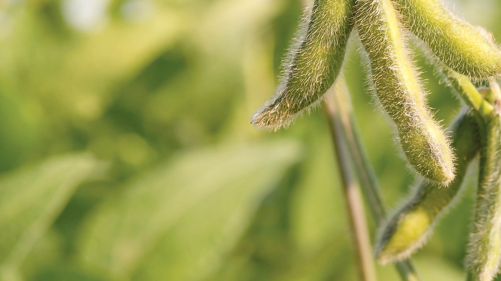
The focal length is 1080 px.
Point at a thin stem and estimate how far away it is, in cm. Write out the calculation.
Pixel: (359, 152)
Edges: (337, 81), (381, 221)
Apparent size = sqrt((381 - 337)**2 + (221 - 81)**2) = 147 px
Actual size ~ 3.5 cm
Depth = focal length * actual size / apparent size = 1080 * 3.5 / 147 = 25.7 cm
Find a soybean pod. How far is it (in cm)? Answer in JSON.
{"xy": [401, 85], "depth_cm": 20.6}
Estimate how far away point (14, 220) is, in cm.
29.9
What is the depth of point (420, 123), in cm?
20.5
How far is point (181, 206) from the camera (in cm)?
36.0
